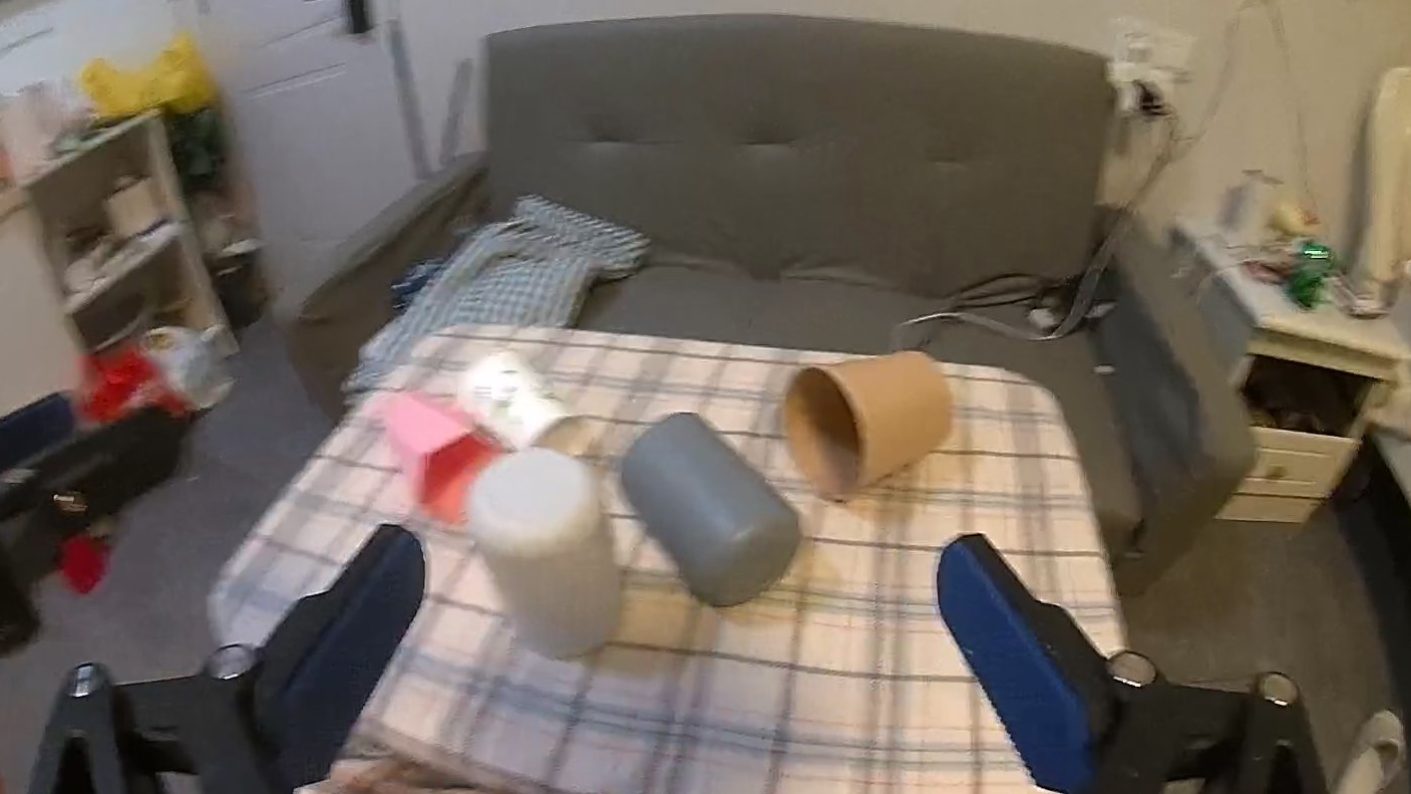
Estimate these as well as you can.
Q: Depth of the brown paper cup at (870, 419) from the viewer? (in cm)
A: 34.8 centimeters.
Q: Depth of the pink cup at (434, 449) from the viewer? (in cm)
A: 36.1 centimeters.
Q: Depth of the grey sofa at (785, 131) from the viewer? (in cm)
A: 97.1 centimeters.
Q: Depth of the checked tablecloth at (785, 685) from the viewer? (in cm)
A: 28.5 centimeters.
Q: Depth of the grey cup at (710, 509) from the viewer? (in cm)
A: 31.5 centimeters.
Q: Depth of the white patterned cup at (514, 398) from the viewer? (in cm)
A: 40.6 centimeters.
